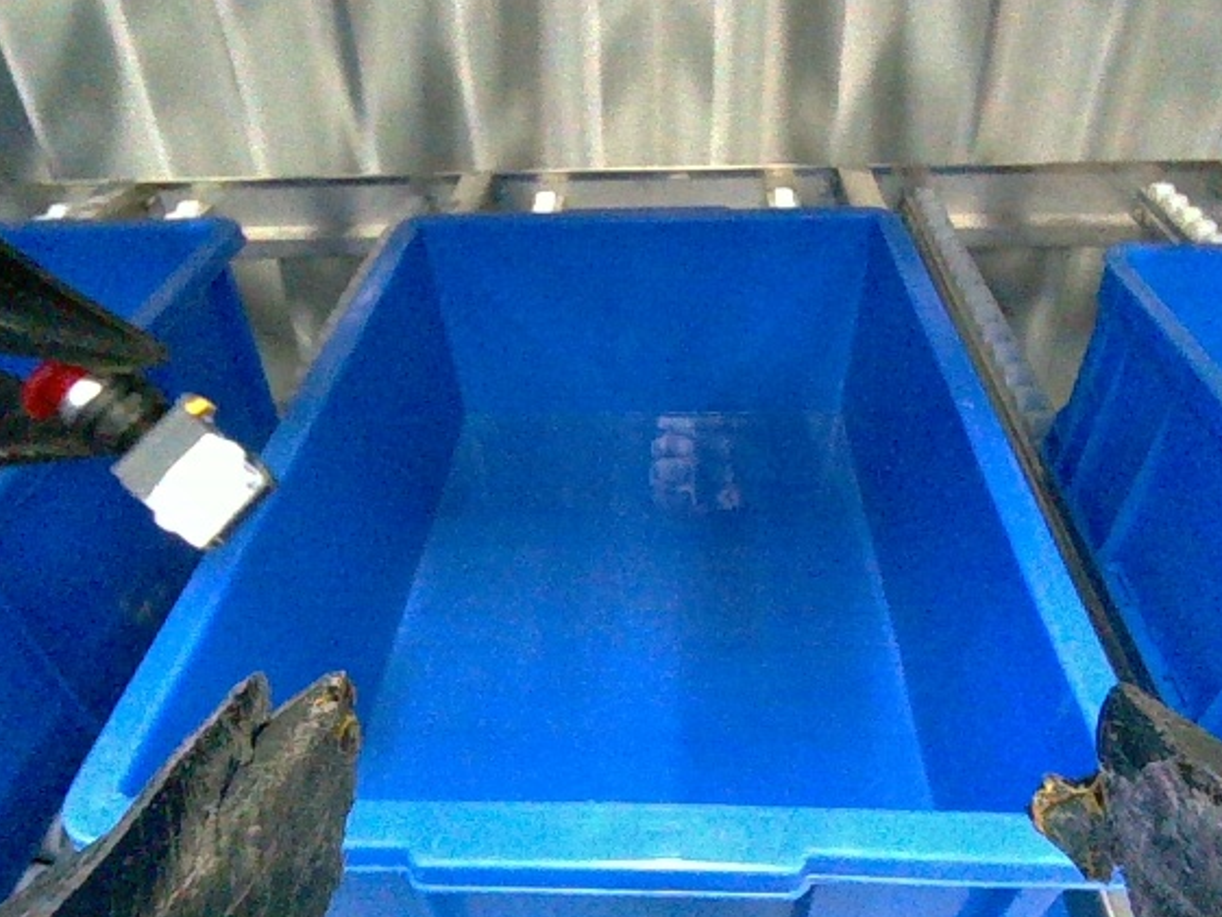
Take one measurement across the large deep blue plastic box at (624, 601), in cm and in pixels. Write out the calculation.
True span ≈ 35.1 cm
Edges: (186, 593), (1081, 611)
Apparent span = sqrt((1081 - 186)^2 + (611 - 593)^2) = 895 px
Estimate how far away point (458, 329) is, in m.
0.71
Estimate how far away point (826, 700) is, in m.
0.52
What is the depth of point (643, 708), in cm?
51.8
